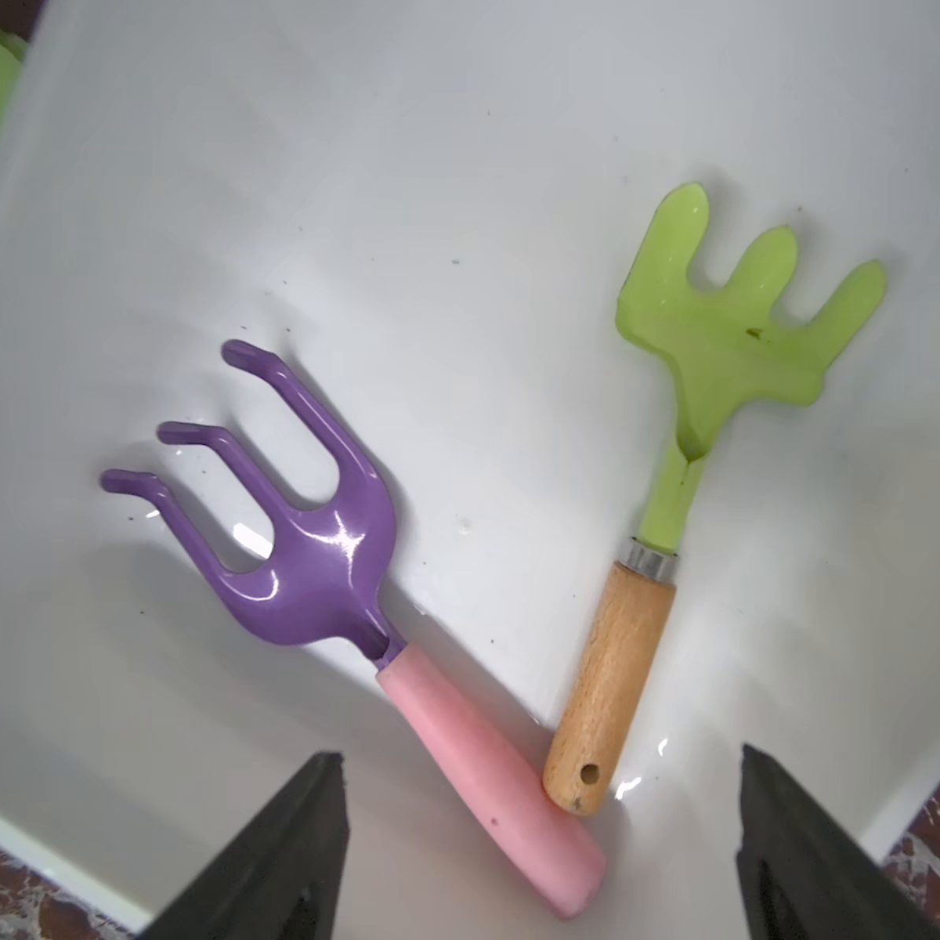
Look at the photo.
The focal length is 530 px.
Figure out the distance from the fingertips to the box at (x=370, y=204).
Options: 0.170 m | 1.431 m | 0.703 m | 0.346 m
0.170 m
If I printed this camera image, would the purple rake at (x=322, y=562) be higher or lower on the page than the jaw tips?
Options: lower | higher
higher
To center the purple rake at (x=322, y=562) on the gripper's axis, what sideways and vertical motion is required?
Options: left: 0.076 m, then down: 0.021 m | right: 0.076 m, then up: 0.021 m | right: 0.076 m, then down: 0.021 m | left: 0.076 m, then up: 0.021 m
left: 0.076 m, then down: 0.021 m
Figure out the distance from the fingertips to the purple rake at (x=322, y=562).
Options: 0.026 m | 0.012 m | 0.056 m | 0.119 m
0.119 m
